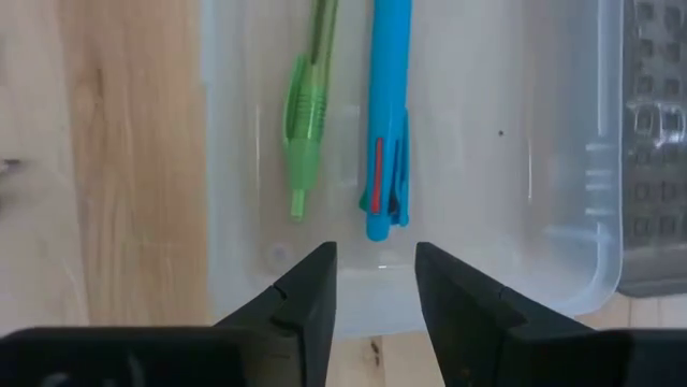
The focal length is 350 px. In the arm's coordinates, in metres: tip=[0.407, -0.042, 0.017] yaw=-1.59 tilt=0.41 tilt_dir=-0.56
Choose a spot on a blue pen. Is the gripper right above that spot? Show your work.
Blue pen: pixel (384, 197)
Going straight down, the gripper lands at: (357, 243)
Gap right in the picture ≈ 0.007 m
Gap up in the picture ≈ 0.018 m
Picture right, in the arm's axes = (cos(yaw), sin(yaw)) = (cos(-1.59), sin(-1.59)) = (-0.019, -1.000)
Picture up, in the arm's axes = (-sin(yaw), cos(yaw)) = (1.000, -0.019)
Move = gap right × picture right + gap up × picture up = 0.007 × (-0.019, -1.000) + 0.018 × (1.000, -0.019) = (0.018, -0.007) m
Goal = tip + move = (0.407, -0.042) + (0.018, -0.007) = (0.425, -0.049) m
Length of the move = √(0.018² + (-0.007)²) = 0.019 m
Lined up (within 0.02 m)? 0.019 < 0.02, so yes
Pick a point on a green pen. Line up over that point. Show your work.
Green pen: pixel (306, 100)
Going straight down, the gripper lands at: (357, 243)
Gap right in the picture ≈ -0.021 m
Gap up in the picture ≈ 0.051 m
Picture right, in the arm's axes = (cos(yaw), sin(yaw)) = (cos(-1.59), sin(-1.59)) = (-0.019, -1.000)
Picture up, in the arm's axes = (-sin(yaw), cos(yaw)) = (1.000, -0.019)
Move = gap right × picture right + gap up × picture up = -0.021 × (-0.019, -1.000) + 0.051 × (1.000, -0.019) = (0.051, 0.020) m
Goal = tip + move = (0.407, -0.042) + (0.051, 0.020) = (0.458, -0.022) m
Length of the move = √(0.051² + 0.020²) = 0.055 m
Lined up before moving (within 0.02 m)? 0.055 ≥ 0.02, so no
